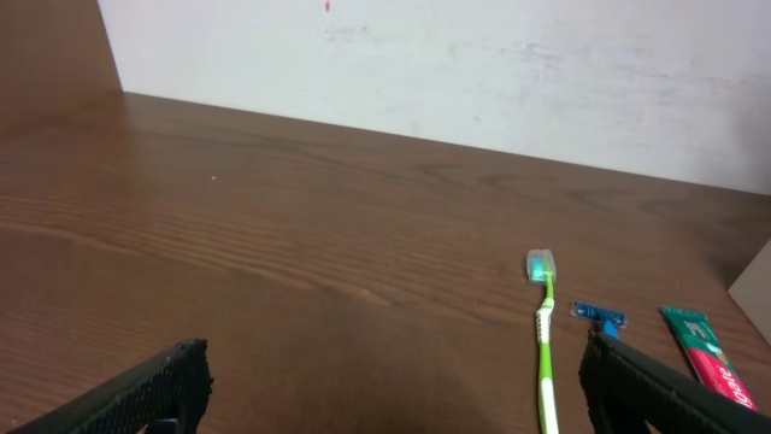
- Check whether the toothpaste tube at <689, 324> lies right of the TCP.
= Yes.
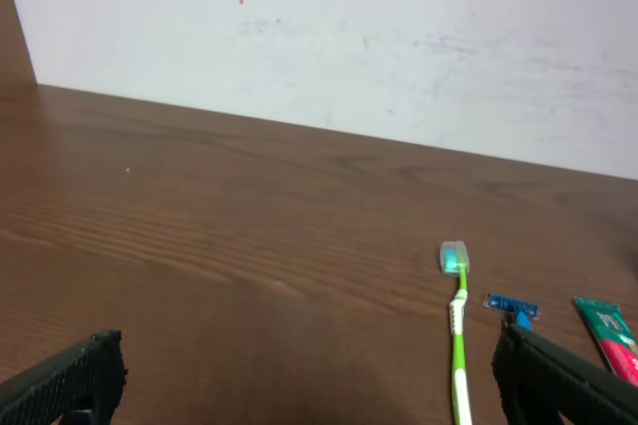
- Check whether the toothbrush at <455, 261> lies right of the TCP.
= Yes.
